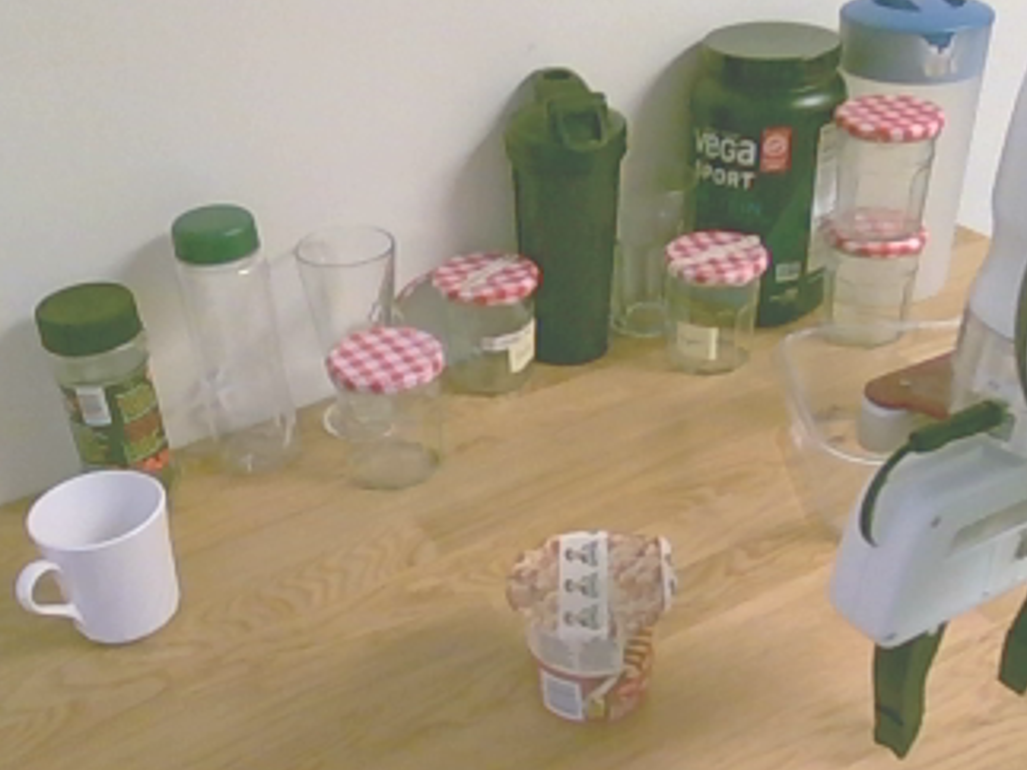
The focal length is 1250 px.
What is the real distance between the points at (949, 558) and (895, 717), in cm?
11.5
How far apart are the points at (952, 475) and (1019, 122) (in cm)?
13.4
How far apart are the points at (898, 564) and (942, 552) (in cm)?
2.4
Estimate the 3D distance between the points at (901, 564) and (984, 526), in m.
0.050
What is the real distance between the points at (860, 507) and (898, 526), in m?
0.020
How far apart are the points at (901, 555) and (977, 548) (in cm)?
4.8
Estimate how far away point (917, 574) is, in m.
0.508
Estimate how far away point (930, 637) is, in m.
0.556
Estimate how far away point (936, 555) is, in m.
0.509
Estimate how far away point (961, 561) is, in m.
0.522
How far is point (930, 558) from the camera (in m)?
0.507
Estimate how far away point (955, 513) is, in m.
0.500
